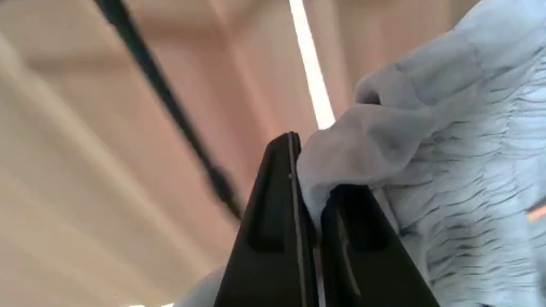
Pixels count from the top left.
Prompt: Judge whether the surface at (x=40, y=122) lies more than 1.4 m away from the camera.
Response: No.

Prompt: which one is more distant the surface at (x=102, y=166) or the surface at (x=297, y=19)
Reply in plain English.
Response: Probably the surface at (x=102, y=166).

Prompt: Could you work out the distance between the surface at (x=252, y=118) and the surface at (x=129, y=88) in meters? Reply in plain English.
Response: 0.21 m or so.

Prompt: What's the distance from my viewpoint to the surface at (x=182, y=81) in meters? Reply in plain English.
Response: About 0.52 m from the camera.

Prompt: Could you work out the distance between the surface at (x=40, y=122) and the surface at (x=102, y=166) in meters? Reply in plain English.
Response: I get 0.13 m.

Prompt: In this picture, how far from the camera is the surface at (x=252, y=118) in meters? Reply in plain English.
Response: Around 0.63 m.

